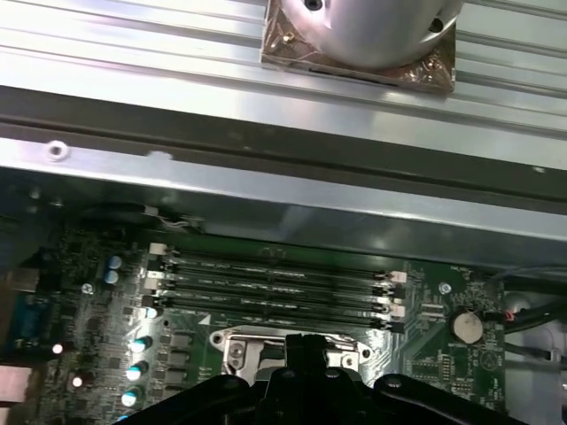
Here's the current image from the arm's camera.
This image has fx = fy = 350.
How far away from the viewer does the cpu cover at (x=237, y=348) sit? 21.1 centimetres
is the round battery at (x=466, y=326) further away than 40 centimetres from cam no
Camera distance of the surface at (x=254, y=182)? 8.3 centimetres
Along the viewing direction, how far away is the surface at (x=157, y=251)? 20.4 centimetres
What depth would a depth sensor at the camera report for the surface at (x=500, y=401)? 22.7 centimetres
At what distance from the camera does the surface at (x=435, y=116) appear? 28.7 centimetres
